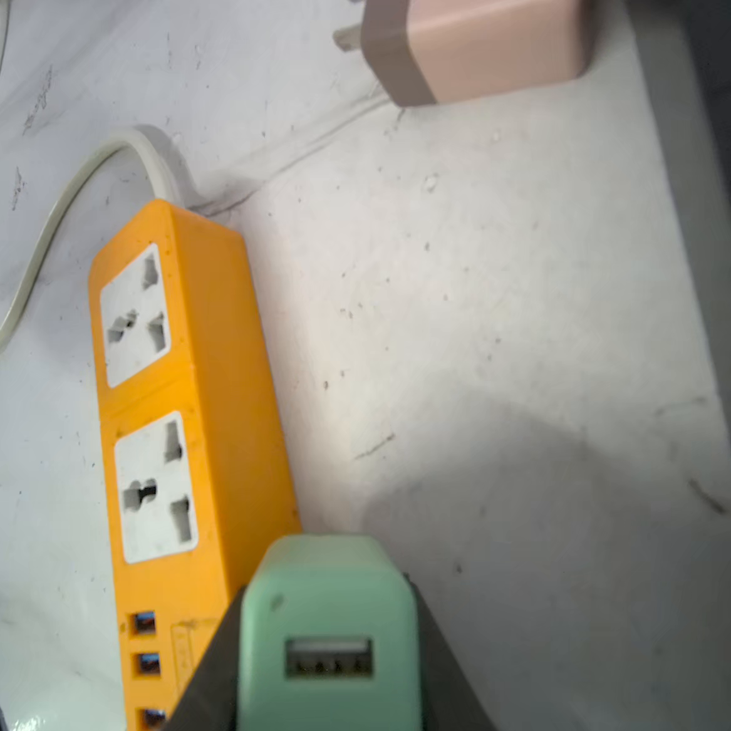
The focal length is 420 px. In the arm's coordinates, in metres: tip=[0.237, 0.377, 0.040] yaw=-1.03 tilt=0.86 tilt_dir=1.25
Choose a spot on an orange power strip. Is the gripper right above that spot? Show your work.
Orange power strip: pixel (210, 364)
Spot straight below the gripper: (366, 577)
Error right in the image ≈ -0.034 m
Error up in the image ≈ 0.053 m
Image right, in the arm's axes = (cos(yaw), sin(yaw)) = (cos(-1.03), sin(-1.03)) = (0.515, -0.857)
Image up, in the arm's axes = (-sin(yaw), cos(yaw)) = (0.857, 0.515)
Move = error right × image right + error up × image up = -0.034 × (0.515, -0.857) + 0.053 × (0.857, 0.515) = (0.028, 0.056) m
Target = tip + move = (0.237, 0.377) + (0.028, 0.056) = (0.265, 0.433) m
Distance to move = √(0.028² + 0.056²) = 0.063 m
Lined up (within 0.02 m)? 0.063 ≥ 0.02, so no
